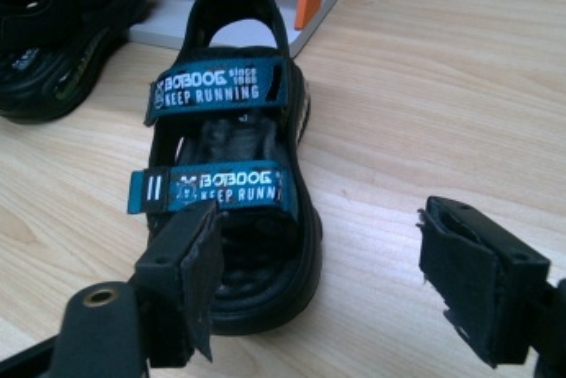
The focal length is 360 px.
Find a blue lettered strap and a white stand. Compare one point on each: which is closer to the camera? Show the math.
Blue lettered strap: pixel (226, 84), depth: about 14.0 cm
White stand: pixel (159, 31), depth: about 30.8 cm
Depths: 14.0 < 30.8
Closer: blue lettered strap
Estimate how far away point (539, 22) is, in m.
0.27
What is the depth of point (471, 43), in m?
0.27
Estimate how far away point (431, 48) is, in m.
0.27
